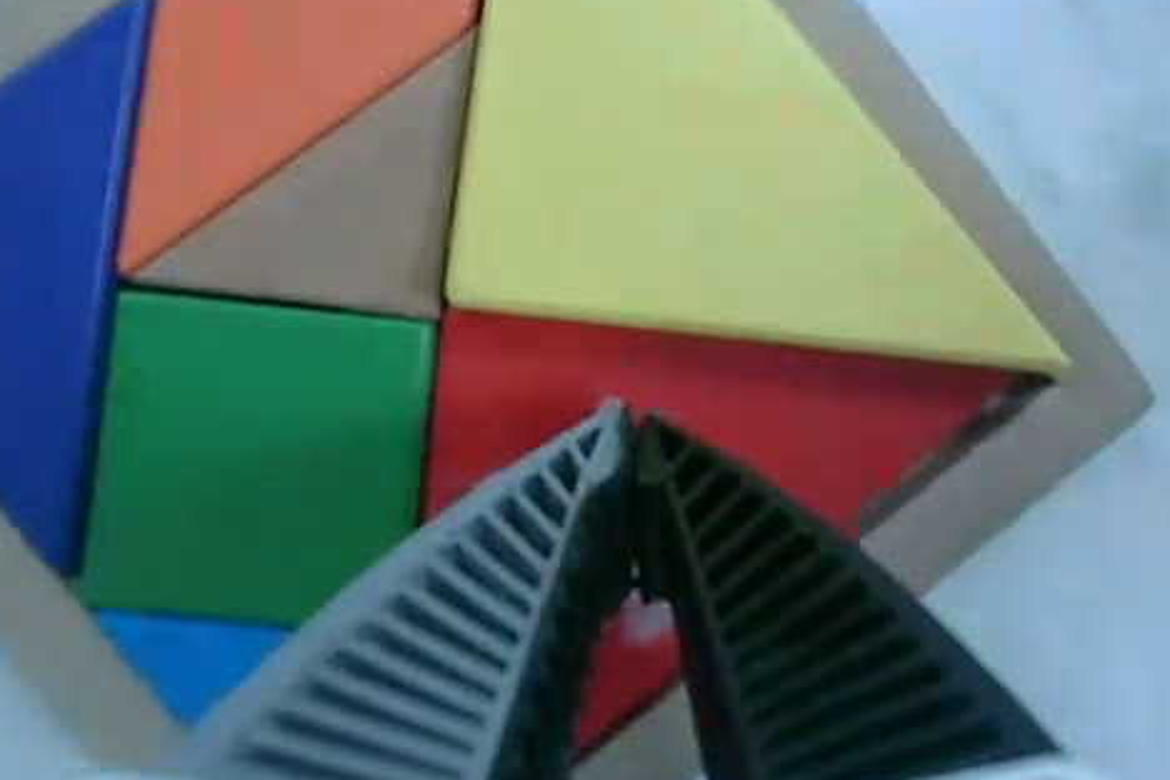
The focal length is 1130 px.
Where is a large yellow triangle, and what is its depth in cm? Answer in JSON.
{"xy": [676, 126], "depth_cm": 12.9}
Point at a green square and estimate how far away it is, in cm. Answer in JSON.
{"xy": [251, 451], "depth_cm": 12.7}
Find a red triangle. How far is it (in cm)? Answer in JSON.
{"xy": [763, 408], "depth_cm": 13.1}
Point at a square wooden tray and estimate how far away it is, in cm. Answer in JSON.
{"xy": [1108, 383], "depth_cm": 13.3}
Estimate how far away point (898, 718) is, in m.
0.089
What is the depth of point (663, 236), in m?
0.129
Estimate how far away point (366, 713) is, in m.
0.088
